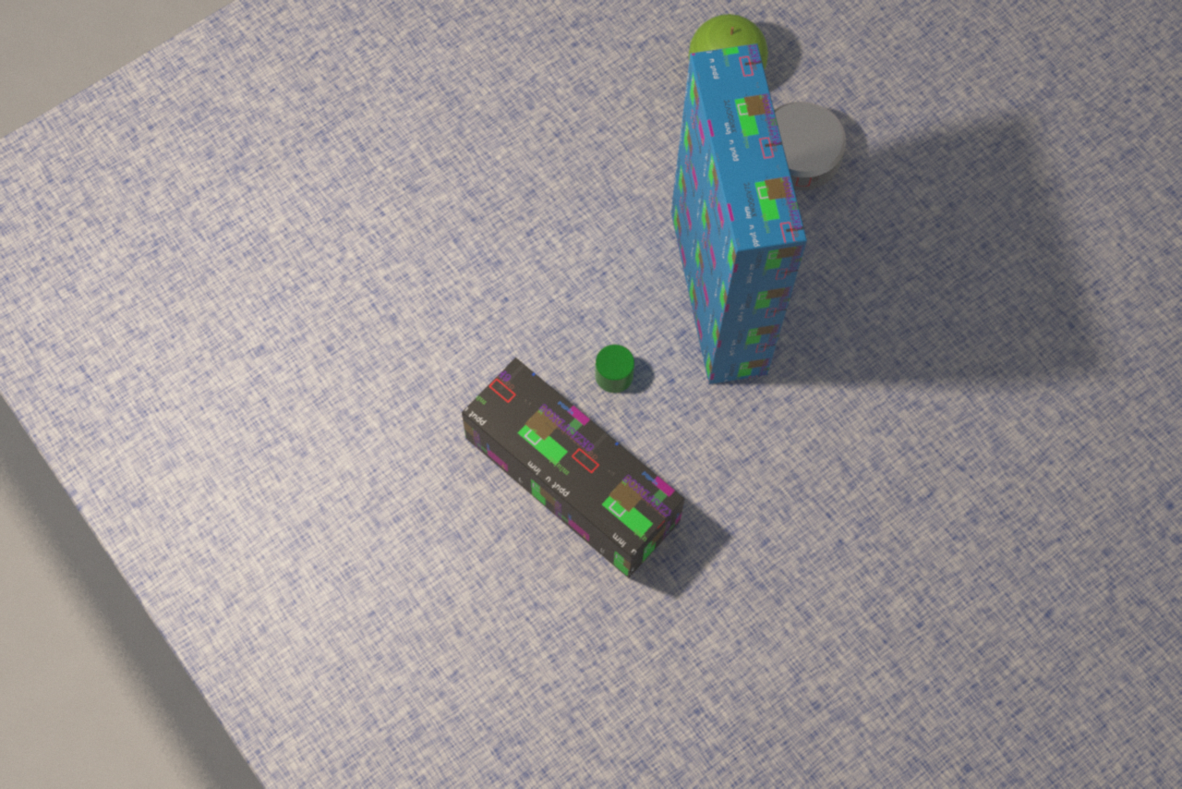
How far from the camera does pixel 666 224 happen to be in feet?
5.39

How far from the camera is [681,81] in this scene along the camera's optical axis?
5.587ft

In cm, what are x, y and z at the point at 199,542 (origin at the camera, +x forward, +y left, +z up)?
(152.0, 35.5, -13.5)

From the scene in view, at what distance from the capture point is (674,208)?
161.7 cm

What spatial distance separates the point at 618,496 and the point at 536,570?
0.366 ft

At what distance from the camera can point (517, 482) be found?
60.71 inches

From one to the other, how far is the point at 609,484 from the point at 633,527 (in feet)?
0.14

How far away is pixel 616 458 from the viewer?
1479 mm

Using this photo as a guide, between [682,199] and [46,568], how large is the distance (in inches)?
43.34

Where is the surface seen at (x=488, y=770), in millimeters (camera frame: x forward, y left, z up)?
(1449, 88, -325)

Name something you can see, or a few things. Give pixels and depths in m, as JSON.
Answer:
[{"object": "cylinder", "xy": [614, 368], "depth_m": 1.551}, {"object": "can", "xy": [811, 143], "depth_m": 1.639}]

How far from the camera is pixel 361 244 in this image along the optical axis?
5.352ft

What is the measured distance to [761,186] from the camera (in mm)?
1339

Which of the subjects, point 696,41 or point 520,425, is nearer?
point 520,425

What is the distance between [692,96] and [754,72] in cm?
6.1

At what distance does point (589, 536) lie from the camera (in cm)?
149.8

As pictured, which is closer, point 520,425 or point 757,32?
point 520,425

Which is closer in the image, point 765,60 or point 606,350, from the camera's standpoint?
point 606,350
